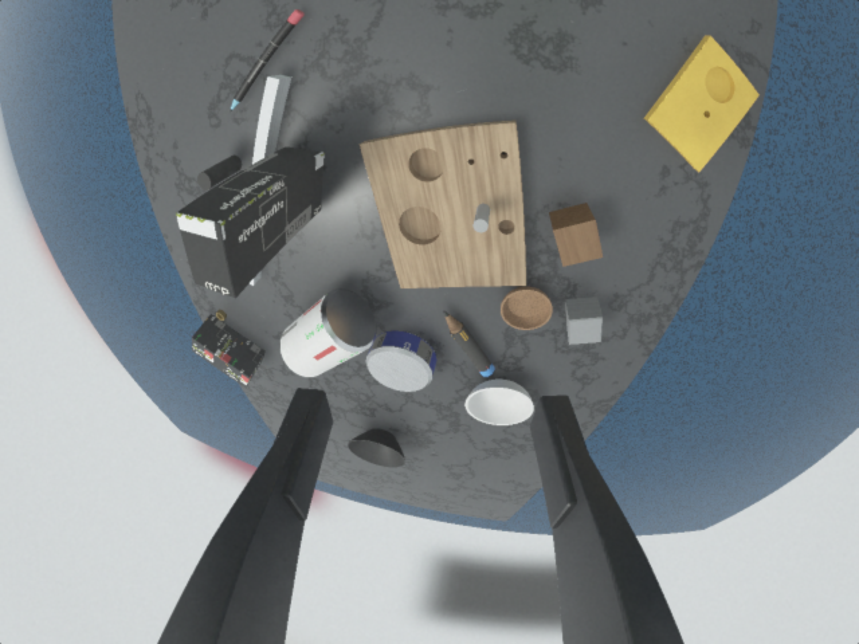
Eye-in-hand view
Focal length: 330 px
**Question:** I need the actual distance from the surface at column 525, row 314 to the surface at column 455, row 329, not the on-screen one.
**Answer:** 3 inches

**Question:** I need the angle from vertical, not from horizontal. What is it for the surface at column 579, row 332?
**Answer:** 90°

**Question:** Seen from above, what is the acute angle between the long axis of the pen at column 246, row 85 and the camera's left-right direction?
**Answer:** 41°

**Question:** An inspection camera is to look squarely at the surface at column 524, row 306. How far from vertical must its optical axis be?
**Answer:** 0°

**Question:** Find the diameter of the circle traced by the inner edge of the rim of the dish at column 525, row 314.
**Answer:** 2 inches

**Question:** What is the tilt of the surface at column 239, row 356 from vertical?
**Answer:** 0°

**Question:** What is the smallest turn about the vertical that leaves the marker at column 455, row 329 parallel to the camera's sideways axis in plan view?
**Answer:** 56°

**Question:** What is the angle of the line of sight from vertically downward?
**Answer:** 45°

